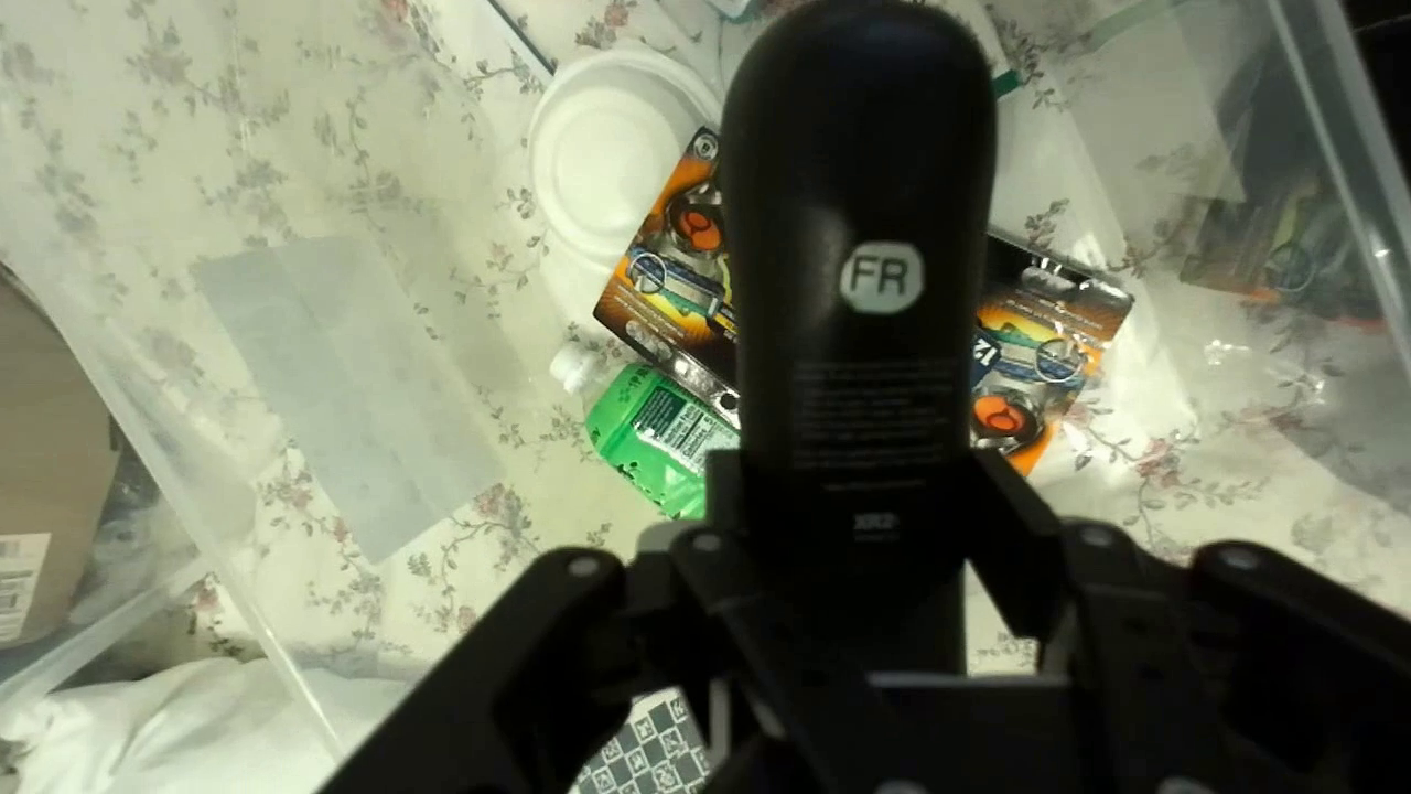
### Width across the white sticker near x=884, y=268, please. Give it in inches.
Roughly 0.5 inches.

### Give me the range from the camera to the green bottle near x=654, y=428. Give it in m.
About 0.486 metres.

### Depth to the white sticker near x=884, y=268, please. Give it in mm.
The camera is 130 millimetres from the white sticker near x=884, y=268.

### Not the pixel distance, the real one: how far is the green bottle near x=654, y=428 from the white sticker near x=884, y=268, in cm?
Estimated: 36.3 centimetres.

